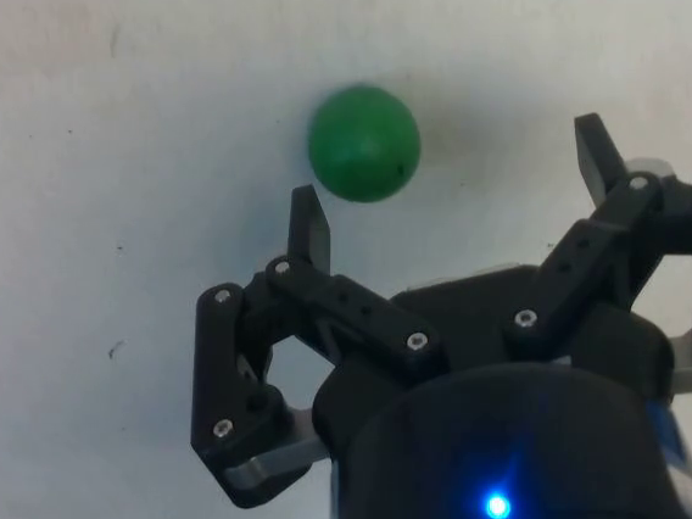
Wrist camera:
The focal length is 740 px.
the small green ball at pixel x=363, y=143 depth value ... 261 mm
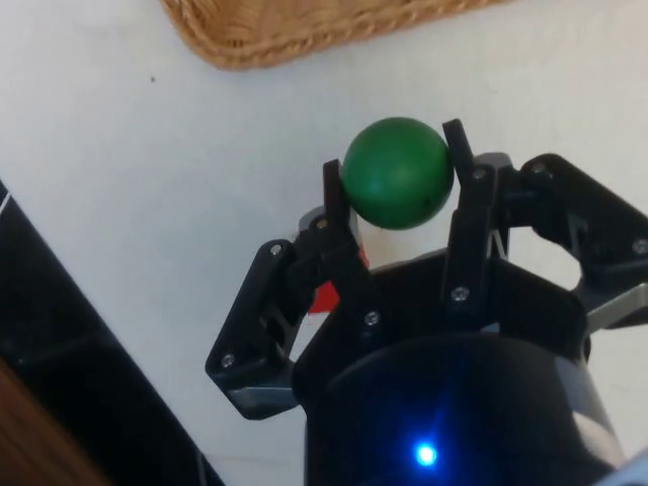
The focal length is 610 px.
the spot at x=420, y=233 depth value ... 491 mm
